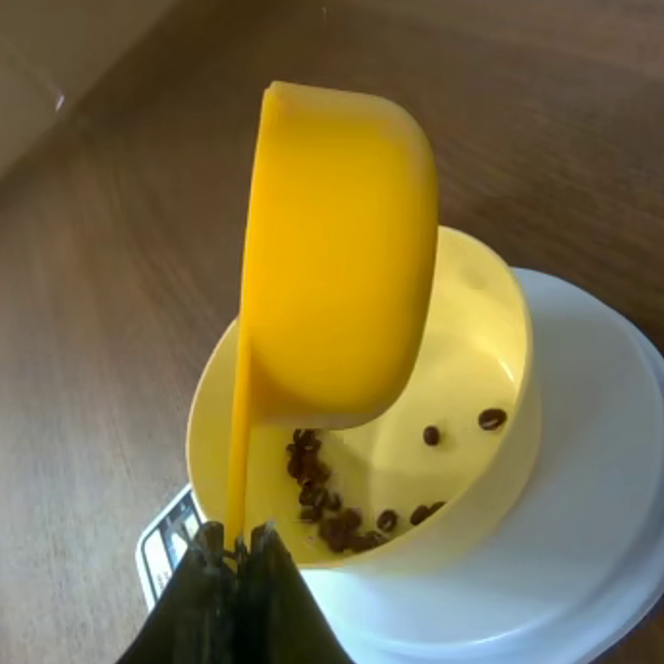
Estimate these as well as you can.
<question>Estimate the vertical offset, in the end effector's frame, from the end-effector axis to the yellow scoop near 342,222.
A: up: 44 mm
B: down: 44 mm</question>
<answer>A</answer>
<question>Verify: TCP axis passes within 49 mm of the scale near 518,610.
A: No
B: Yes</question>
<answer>A</answer>
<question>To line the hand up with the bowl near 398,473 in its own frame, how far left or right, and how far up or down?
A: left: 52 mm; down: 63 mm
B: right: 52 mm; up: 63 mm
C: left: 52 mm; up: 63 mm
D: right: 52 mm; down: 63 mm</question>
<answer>D</answer>
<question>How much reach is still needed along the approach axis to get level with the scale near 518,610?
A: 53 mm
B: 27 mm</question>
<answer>A</answer>
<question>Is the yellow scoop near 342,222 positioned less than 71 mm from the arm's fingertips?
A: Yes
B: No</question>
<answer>A</answer>
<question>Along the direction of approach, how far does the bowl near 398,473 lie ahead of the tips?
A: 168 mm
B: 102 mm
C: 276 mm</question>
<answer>B</answer>
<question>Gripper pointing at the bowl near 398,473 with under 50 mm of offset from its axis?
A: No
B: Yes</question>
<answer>A</answer>
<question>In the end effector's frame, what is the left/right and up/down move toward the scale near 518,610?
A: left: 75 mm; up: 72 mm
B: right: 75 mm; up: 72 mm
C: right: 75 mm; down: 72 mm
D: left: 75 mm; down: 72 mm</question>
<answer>C</answer>
